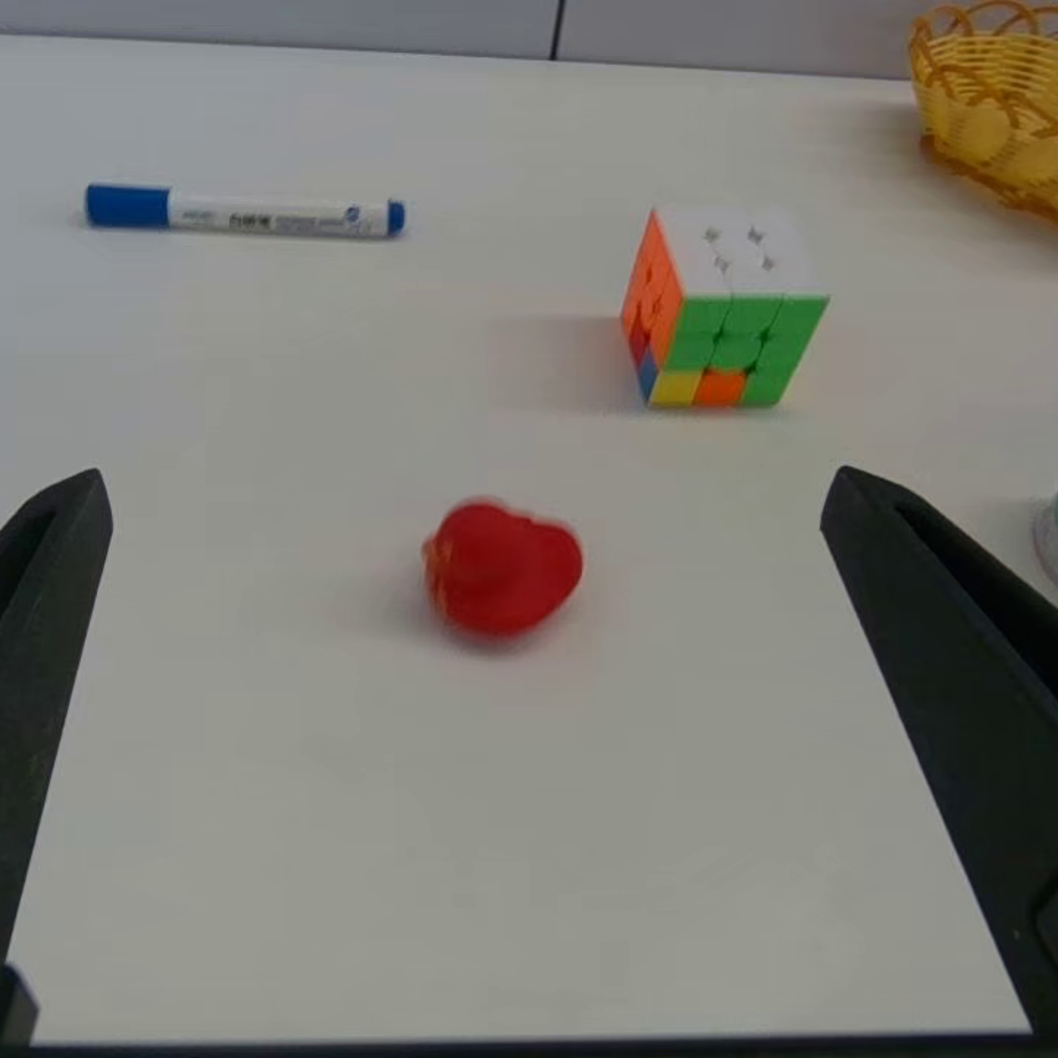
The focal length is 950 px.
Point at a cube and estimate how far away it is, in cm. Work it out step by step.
Position in the image: (723, 303)
Edge pixels: (623, 306), (826, 306)
Size in pixels = 826 - 623 = 203 px
Actual size ≈ 7.9 cm
Depth = focal length * actual size / size in pixels = 950 * 7.9 / 203 = 37.0 cm
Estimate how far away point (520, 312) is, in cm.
41.0
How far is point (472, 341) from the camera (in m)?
0.397
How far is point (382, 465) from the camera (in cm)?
35.3
